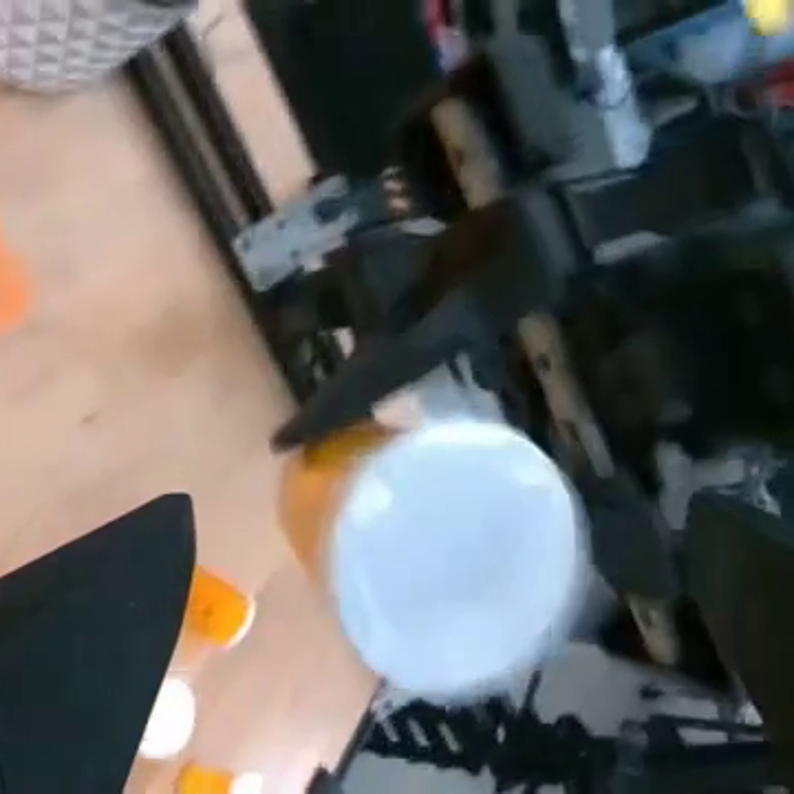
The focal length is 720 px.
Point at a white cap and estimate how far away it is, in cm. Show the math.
Position in the image: (455, 552)
Endpoints: (342, 623), (571, 490)
Size in the image = sqrt((571 - 342)**2 + (623 - 490)**2) = 265 px
Physical size ~ 4.4 cm
Depth = focal length * physical size / size in the image = 720 * 4.4 / 265 = 12.0 cm
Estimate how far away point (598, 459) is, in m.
0.193
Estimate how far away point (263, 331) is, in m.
0.637
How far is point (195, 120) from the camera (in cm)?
58.9
